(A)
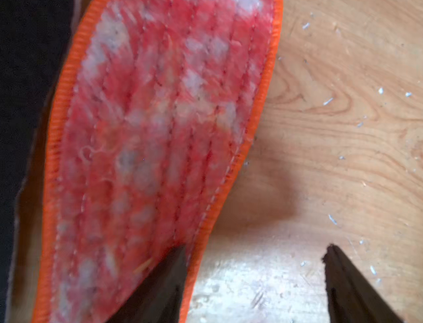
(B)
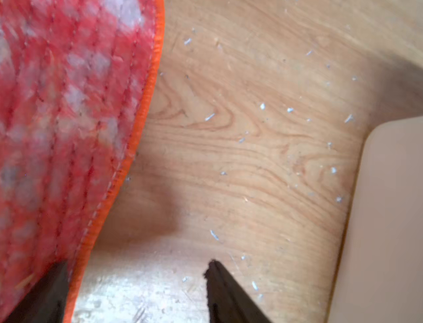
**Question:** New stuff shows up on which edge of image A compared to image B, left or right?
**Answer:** left

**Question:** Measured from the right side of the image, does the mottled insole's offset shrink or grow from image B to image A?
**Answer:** shrink

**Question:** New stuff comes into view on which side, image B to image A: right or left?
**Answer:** left

